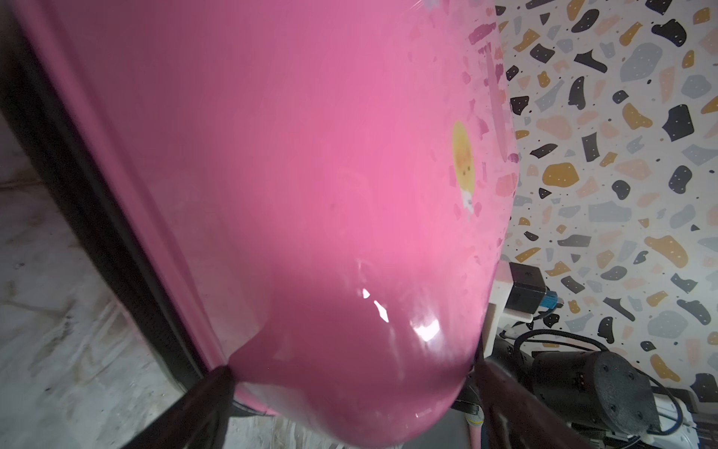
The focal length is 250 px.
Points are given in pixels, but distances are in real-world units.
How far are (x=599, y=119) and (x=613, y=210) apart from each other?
0.185 meters

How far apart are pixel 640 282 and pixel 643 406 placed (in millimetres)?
522

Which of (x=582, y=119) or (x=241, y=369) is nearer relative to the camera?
(x=241, y=369)

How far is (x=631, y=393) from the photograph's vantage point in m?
0.207

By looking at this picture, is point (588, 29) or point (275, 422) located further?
point (588, 29)

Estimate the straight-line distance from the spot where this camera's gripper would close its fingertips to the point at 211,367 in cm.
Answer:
5.5

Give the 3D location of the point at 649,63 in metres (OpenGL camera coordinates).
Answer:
(0.558, 0.301, -0.476)

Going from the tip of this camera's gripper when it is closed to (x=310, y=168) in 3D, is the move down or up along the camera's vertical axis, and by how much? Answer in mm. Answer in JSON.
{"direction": "up", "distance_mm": 63}

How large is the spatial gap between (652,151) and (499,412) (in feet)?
2.378

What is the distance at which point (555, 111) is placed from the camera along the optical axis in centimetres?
55.6

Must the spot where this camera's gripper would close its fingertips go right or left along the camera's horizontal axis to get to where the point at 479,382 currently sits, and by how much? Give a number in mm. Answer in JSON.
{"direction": "right", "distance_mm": 44}

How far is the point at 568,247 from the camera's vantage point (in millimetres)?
599

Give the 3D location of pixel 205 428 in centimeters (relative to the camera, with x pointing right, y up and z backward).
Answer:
(-4.6, -5.6, -7.7)

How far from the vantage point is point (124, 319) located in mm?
180

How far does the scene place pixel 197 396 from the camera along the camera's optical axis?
0.074 m

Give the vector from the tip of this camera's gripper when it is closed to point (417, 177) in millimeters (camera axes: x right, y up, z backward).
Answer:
(17, 65, 25)

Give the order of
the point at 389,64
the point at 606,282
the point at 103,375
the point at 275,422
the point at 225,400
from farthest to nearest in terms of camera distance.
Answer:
1. the point at 606,282
2. the point at 275,422
3. the point at 103,375
4. the point at 225,400
5. the point at 389,64

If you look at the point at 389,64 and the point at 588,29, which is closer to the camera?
the point at 389,64

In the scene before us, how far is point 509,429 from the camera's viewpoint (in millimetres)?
78

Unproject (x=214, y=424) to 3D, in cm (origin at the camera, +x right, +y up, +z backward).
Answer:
(-4.6, -5.8, -8.1)

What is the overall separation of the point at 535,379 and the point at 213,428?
0.943 feet

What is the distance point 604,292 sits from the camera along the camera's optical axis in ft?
1.917

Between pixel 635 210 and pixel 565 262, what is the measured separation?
0.527 feet

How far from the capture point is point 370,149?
6.0 centimetres

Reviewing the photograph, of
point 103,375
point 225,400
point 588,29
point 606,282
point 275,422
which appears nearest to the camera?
point 225,400

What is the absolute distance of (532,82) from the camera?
56.7 cm

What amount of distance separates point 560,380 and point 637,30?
644mm
